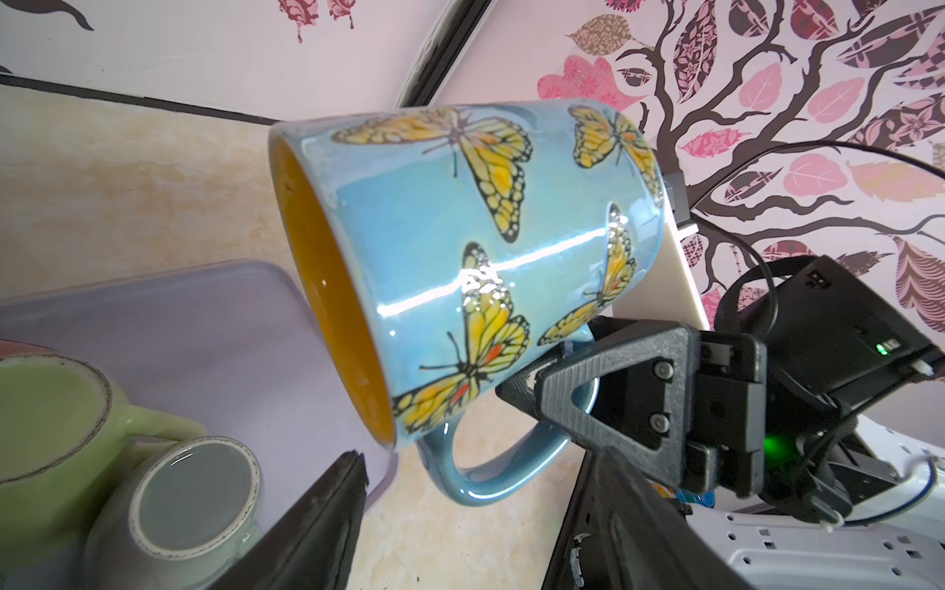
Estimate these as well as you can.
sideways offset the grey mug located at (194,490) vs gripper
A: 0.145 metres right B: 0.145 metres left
B
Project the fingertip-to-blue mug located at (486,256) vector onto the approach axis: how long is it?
0.011 metres.
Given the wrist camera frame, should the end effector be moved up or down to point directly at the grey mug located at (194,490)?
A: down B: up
A
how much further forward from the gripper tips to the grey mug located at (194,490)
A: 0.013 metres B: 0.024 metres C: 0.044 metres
C
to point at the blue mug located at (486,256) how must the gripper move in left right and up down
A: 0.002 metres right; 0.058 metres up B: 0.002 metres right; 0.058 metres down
A
